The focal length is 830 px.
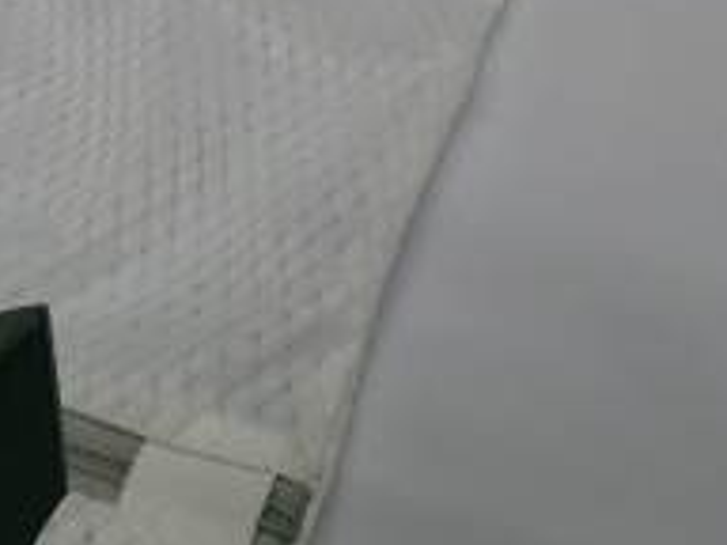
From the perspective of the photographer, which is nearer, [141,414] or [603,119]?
[141,414]

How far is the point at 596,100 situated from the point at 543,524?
119 millimetres

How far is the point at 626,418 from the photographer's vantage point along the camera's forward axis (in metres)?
0.159

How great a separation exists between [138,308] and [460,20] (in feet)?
0.410

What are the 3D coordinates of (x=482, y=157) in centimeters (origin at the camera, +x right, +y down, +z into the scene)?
(2.9, -2.8, 20.2)

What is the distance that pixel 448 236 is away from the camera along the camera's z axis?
186mm

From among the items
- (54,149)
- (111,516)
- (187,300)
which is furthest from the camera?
(54,149)

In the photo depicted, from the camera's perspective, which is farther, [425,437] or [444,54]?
[444,54]

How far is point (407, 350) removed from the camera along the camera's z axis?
16.7 cm

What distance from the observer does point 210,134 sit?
200 millimetres

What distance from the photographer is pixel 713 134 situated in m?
0.210

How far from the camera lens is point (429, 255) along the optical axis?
0.597ft

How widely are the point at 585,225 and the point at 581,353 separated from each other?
1.41 inches

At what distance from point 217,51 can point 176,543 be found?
13.3 centimetres

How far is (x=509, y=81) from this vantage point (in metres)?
0.219

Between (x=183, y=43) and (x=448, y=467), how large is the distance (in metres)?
0.134

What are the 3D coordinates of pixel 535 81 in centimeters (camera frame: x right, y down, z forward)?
(4.6, -5.1, 22.0)

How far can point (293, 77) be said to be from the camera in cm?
21.3

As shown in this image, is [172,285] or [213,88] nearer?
[172,285]

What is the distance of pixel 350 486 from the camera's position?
14.8 centimetres

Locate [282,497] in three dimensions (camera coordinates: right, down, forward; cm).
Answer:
(-1.4, 3.8, 14.0)

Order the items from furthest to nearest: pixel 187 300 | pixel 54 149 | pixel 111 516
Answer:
pixel 54 149, pixel 187 300, pixel 111 516

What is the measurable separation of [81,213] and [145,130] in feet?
0.094
